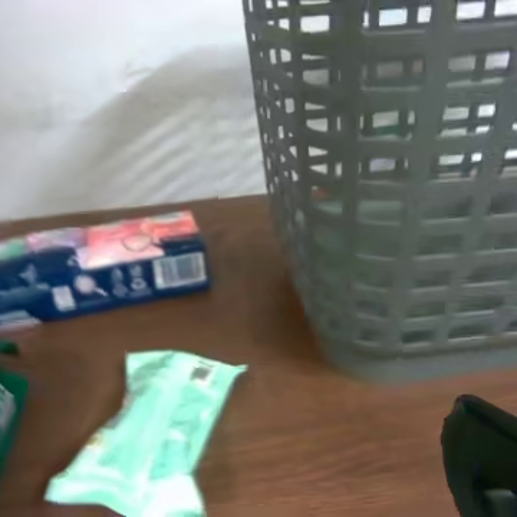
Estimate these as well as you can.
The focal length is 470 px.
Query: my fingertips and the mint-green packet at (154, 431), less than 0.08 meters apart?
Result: No
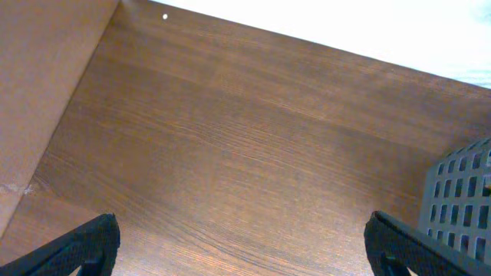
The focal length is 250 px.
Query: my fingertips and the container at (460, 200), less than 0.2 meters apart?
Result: No
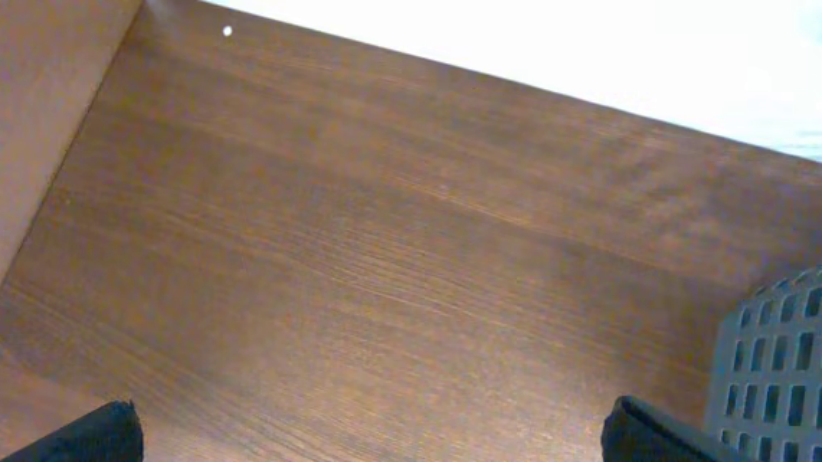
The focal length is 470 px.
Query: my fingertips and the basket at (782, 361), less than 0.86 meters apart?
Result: Yes
